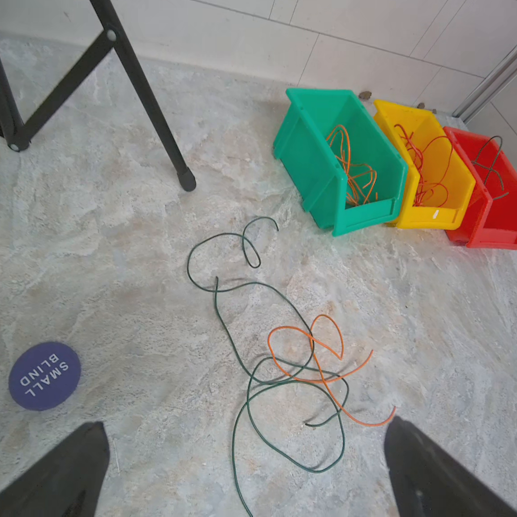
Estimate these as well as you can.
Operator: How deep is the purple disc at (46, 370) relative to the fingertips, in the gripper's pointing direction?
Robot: 11.0 centimetres.
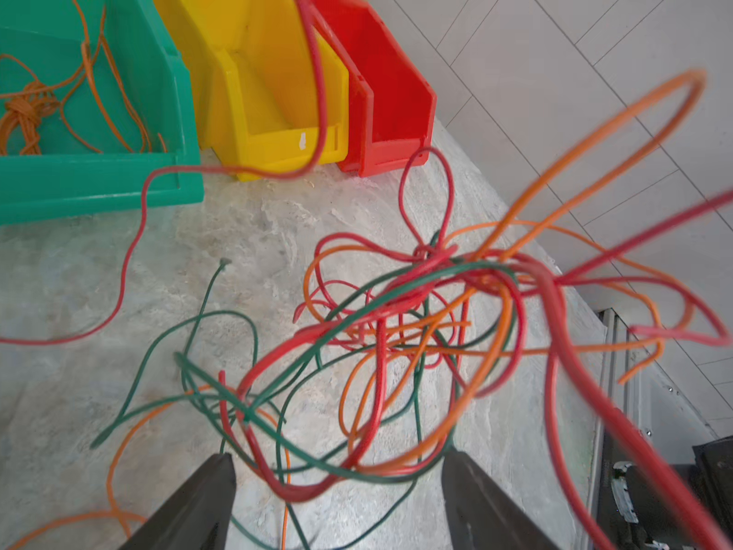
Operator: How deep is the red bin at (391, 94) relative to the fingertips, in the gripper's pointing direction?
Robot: 35.7 centimetres.
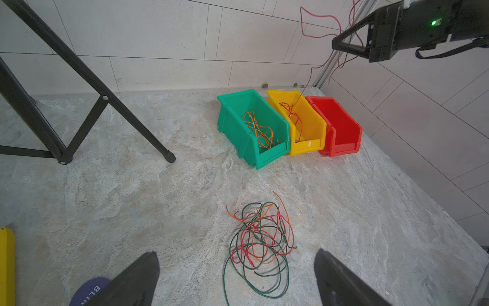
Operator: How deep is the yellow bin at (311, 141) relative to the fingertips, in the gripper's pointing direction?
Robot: 35.4 centimetres.
